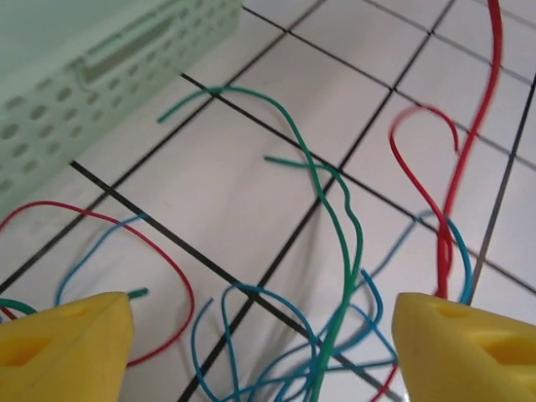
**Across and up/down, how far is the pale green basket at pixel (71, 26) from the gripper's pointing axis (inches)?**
Left 5.5 in; up 1.6 in

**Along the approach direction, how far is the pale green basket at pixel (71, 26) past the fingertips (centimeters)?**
About 23.2 cm

